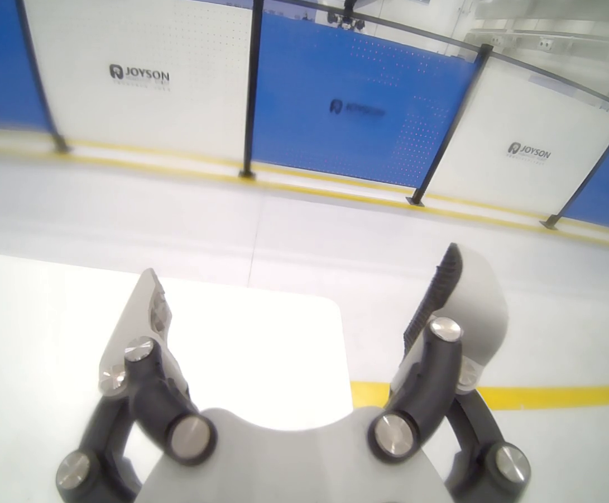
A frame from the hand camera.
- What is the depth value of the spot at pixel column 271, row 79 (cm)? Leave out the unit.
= 169.4
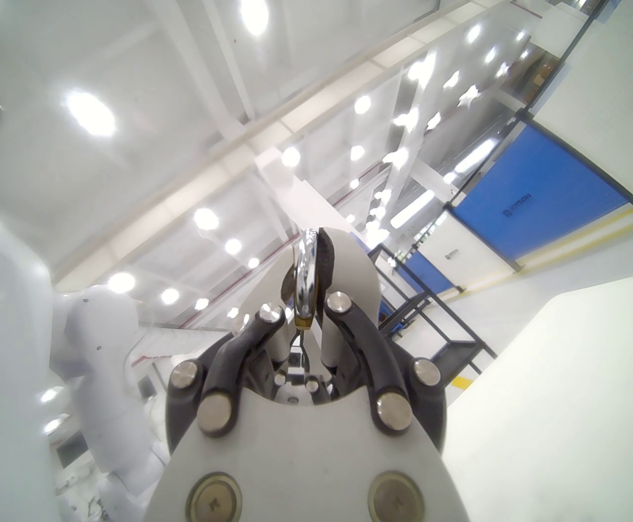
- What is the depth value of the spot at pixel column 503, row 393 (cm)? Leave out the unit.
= 40.0
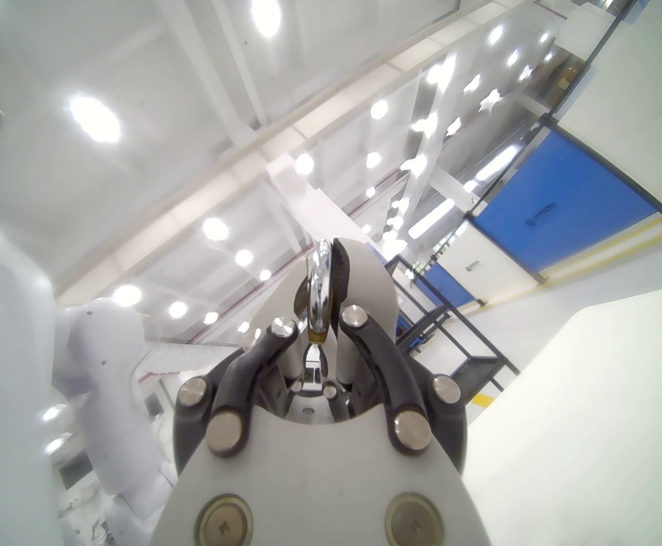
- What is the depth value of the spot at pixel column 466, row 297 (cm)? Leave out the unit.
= 352.4
